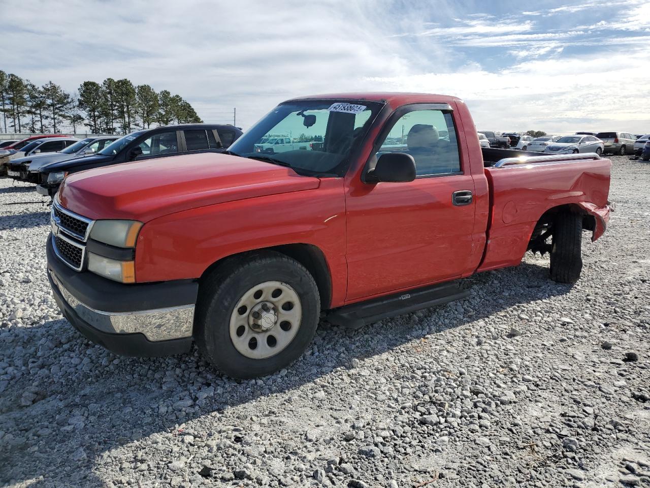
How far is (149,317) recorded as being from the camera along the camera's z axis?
9.36 ft

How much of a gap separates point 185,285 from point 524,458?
2119mm

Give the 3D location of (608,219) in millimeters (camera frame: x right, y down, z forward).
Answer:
(3138, -267, 5422)

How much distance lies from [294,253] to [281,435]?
1223 millimetres

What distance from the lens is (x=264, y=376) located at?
11.1 ft

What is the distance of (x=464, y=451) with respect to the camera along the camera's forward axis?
2.68 m

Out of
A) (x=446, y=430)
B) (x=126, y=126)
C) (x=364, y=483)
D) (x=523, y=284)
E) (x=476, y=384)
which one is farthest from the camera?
(x=126, y=126)

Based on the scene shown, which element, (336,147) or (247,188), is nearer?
(247,188)

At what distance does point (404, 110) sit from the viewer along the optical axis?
12.6 ft

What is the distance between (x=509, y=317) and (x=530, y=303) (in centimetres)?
52

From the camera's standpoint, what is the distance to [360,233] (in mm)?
3502

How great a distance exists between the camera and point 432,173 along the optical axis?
3.97 m

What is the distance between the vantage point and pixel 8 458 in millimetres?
2557

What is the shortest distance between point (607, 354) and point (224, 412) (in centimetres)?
294

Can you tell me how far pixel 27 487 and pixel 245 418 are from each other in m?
1.13

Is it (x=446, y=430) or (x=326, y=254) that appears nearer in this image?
(x=446, y=430)

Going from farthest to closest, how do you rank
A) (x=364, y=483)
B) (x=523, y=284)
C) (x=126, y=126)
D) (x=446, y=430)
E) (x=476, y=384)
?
1. (x=126, y=126)
2. (x=523, y=284)
3. (x=476, y=384)
4. (x=446, y=430)
5. (x=364, y=483)

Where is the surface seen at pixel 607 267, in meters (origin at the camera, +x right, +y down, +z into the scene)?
(3.50, 0.29, 6.07)

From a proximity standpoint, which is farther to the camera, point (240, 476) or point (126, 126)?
point (126, 126)

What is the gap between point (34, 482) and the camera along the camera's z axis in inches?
94.0

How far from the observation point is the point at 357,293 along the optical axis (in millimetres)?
3697

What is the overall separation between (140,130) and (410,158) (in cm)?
816

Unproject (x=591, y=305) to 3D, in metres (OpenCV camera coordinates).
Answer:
(2.64, 0.61, 4.84)
